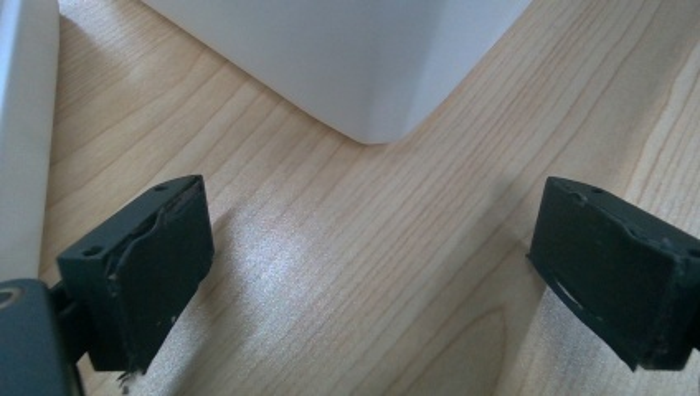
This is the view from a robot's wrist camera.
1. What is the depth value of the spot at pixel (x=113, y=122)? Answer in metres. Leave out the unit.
0.115
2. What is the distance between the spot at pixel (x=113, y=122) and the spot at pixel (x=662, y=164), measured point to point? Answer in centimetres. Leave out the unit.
17.8
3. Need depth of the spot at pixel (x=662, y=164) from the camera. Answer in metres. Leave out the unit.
0.114
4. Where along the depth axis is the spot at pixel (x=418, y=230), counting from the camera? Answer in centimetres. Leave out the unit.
10.3
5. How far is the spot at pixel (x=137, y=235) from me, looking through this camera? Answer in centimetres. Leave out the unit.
6.6
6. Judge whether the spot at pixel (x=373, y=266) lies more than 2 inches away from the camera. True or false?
True
